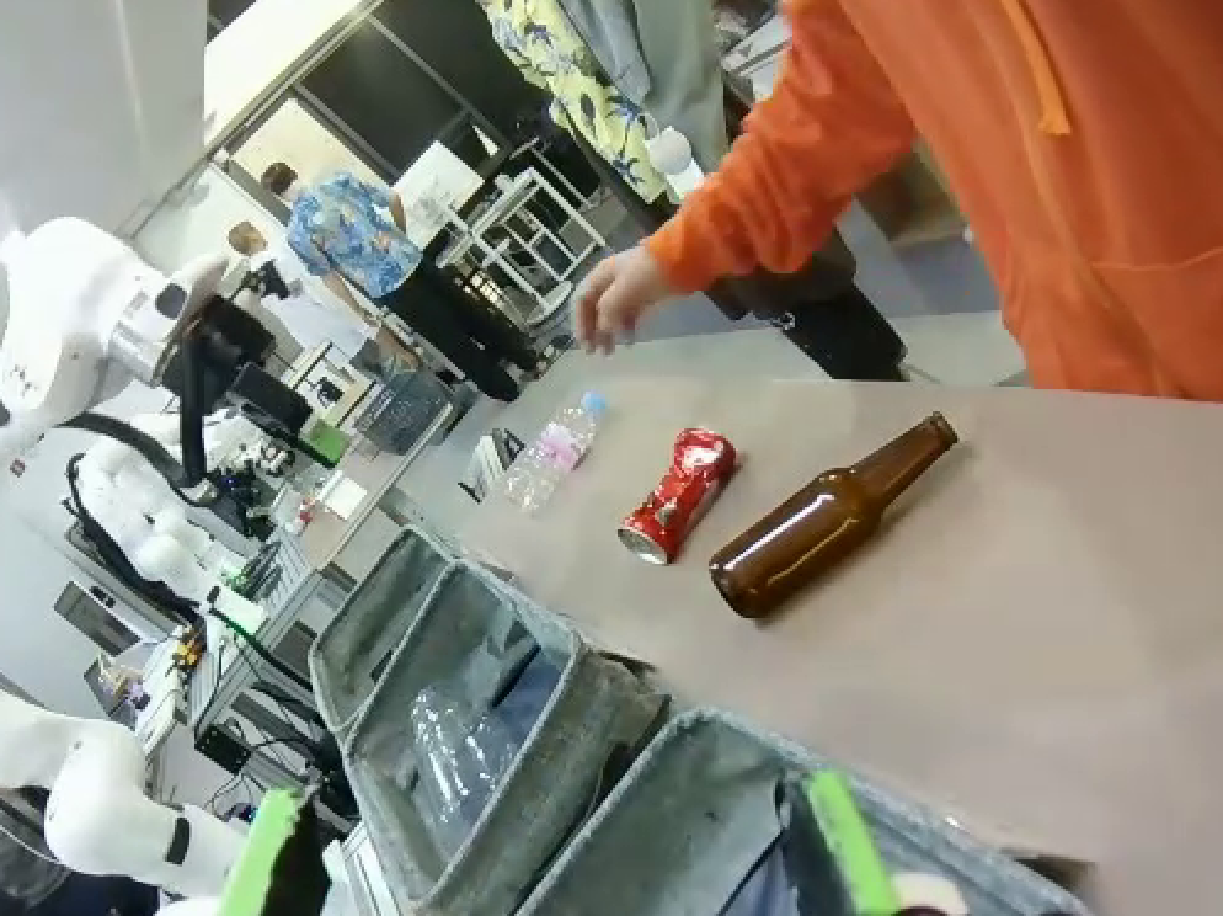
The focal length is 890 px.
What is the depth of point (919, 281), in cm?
237.4
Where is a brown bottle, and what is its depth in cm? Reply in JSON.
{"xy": [759, 570], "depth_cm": 58.6}
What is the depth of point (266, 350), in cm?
69.6
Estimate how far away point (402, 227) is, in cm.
439.3
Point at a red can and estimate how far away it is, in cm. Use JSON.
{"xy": [653, 533], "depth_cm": 74.3}
